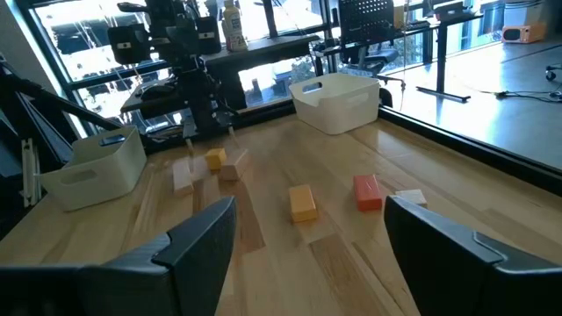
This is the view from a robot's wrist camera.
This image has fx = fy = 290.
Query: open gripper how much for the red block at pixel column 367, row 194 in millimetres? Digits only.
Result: 28
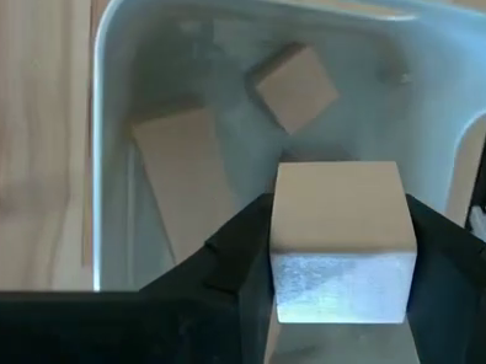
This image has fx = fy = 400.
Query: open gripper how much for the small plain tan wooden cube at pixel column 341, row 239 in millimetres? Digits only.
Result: 30
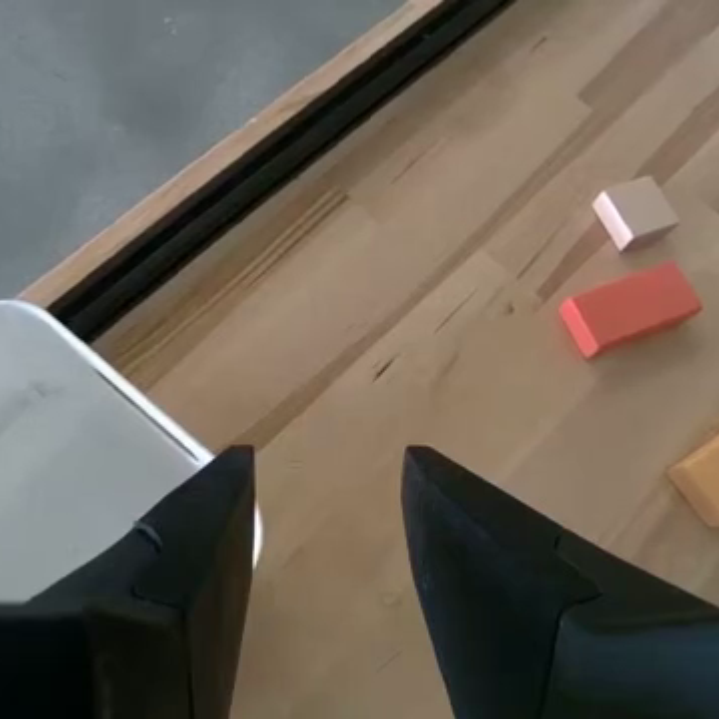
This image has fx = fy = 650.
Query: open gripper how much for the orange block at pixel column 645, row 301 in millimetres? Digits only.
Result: 29
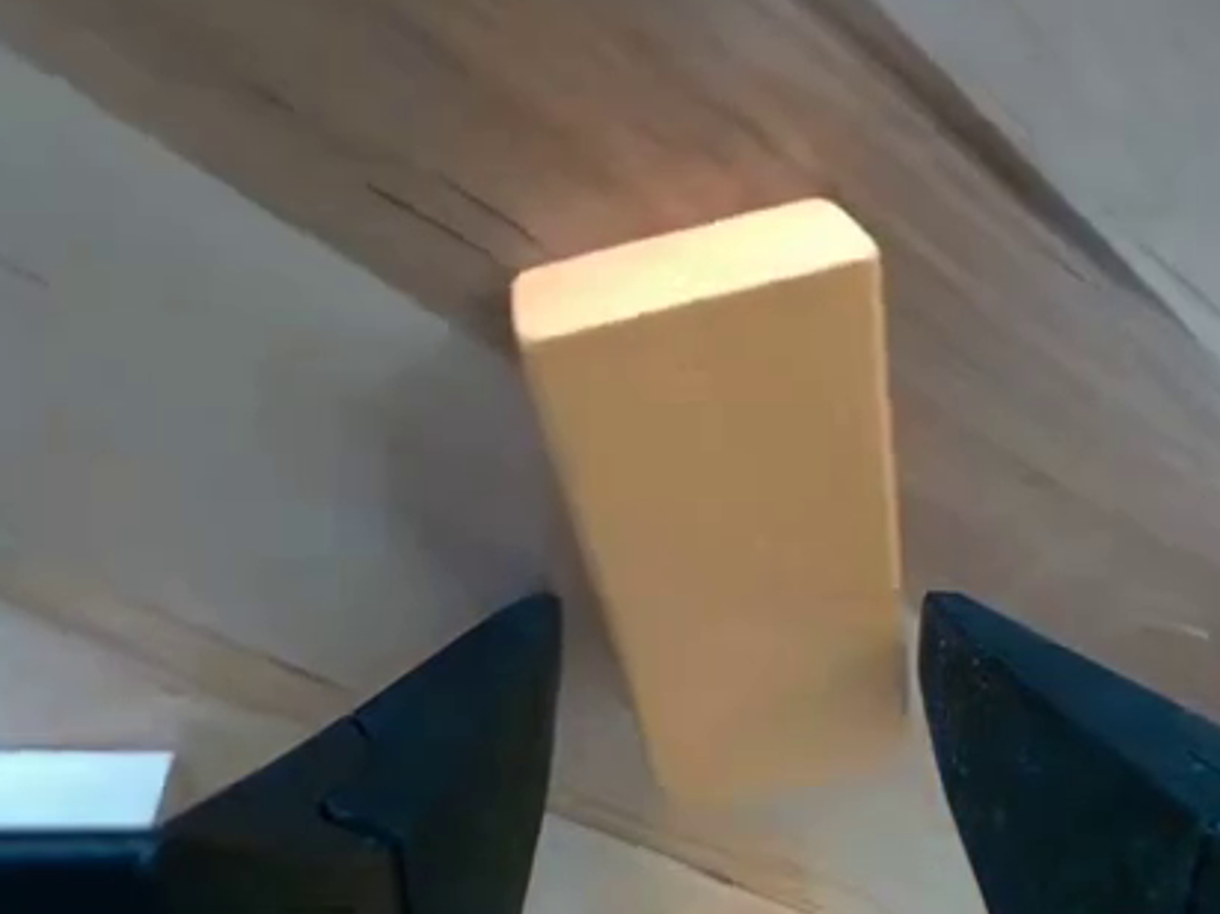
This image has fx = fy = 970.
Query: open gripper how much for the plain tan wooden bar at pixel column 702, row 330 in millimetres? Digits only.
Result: 29
